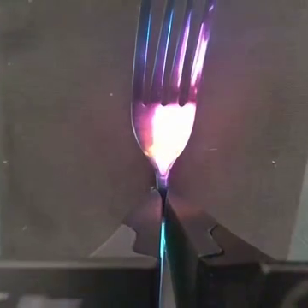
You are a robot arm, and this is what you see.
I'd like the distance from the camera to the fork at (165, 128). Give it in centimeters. 10.3 cm.
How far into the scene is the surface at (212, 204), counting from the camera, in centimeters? 11.6 cm.
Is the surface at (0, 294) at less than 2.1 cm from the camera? No.
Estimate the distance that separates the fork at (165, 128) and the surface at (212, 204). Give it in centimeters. 3.8 cm.
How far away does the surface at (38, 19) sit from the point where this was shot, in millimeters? 91 mm.
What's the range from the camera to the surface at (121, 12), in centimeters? 9.4 cm.
